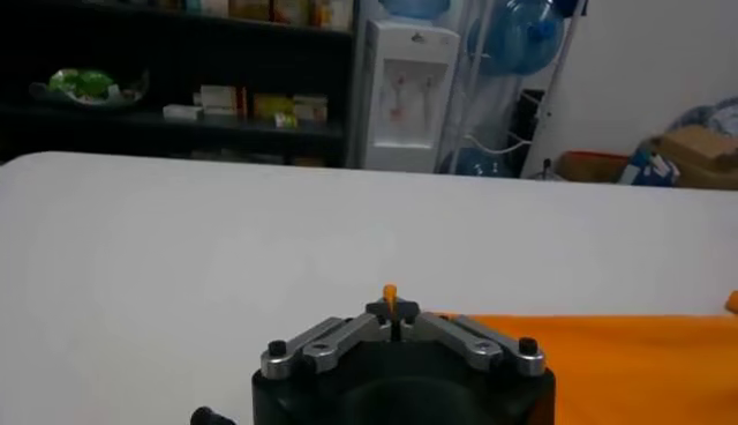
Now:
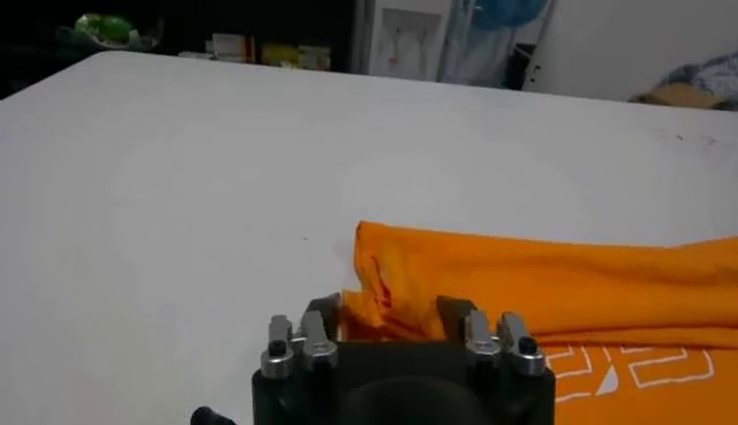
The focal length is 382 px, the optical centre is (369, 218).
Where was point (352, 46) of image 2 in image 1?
[350, 100]
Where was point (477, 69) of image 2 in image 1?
[484, 115]
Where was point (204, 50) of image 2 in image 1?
[192, 102]
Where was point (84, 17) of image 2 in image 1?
[60, 73]
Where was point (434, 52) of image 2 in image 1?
[439, 103]
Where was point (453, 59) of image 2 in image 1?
[459, 108]
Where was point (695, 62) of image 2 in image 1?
[708, 104]
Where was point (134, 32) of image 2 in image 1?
[114, 88]
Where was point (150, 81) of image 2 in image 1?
[76, 208]
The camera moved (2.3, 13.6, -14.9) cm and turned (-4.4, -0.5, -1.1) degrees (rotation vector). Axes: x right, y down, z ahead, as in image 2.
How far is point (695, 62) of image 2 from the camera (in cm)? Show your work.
In image 1: (708, 104)
Lens distortion: small
Corrected for the turn = (708, 104) rotated by (4.4, 0.5, 1.1) degrees = (725, 77)
Disparity in x = 725 − 695 = 30 px
Pixels from centre = 725 − 369 = 356 px
Depth = (focal length × move right − pixels from centre × move ahead) / disparity = (382 × 2.3 − 356 × (-14.9)) / 30 = (878.6 − (-5304.4)) / 30 = 6183 / 30 = 206.1 cm
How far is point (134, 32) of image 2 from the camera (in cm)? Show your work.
In image 1: (114, 88)
Lens distortion: small
Corrected for the turn = (114, 88) rotated by (4.4, 0.5, 1.1) degrees = (114, 50)
Disparity in x = 114 − 134 = -20 px
Pixels from centre = 114 − 369 = -255 px
Depth = (focal length × move right − pixels from centre × move ahead) / disparity = (382 × 2.3 − (-255) × (-14.9)) / (-20) = (878.6 − 3799.5) / (-20) = -2920.9 / (-20) = 146.0 cm
